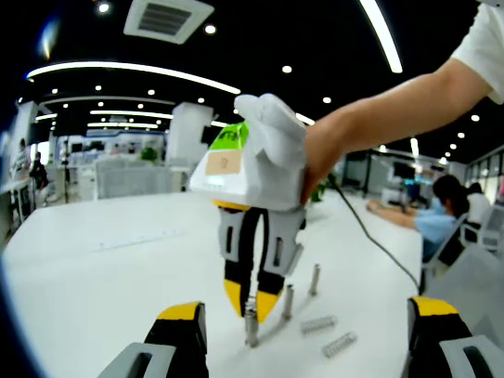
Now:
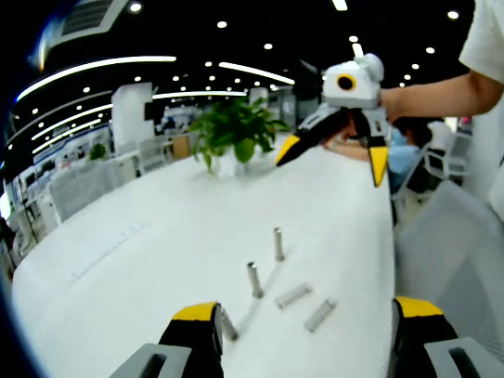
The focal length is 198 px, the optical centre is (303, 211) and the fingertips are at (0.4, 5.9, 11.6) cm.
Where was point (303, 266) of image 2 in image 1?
[332, 303]
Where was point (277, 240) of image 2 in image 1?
[315, 275]
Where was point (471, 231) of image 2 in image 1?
[489, 287]
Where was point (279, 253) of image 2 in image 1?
[313, 288]
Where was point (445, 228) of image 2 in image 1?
[465, 286]
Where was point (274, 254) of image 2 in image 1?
[309, 286]
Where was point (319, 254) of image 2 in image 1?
[349, 297]
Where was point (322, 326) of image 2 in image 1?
[340, 355]
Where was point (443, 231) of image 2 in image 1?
[463, 288]
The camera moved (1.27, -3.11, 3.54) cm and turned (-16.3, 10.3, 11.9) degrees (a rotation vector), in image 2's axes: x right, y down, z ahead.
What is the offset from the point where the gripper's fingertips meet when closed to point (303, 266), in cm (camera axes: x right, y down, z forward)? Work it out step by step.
Same point in image 1: (332, 303)
Lens distortion: too large to triangulate
Depth ≈ 30.4 cm
Right of the camera ≈ -0.1 cm
Down from the camera ≈ 8.7 cm
From the fingertips = (right, down, depth) - fingertips = (-0.1, 8.7, 30.4) - (0.4, 5.9, 11.6) = (-0.5, 2.8, 18.8) cm
If I closed now, would that point be between the fingertips? no
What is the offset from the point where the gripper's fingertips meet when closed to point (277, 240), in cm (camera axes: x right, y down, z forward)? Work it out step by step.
Same point in image 1: (315, 275)
Lens distortion: too large to triangulate
Depth ≈ 29.7 cm
Right of the camera ≈ -4.1 cm
Down from the camera ≈ 4.4 cm
From the fingertips = (right, down, depth) - fingertips = (-4.1, 4.4, 29.7) - (0.4, 5.9, 11.6) = (-4.5, -1.5, 18.1) cm
If I closed now, would that point be between the fingertips? no
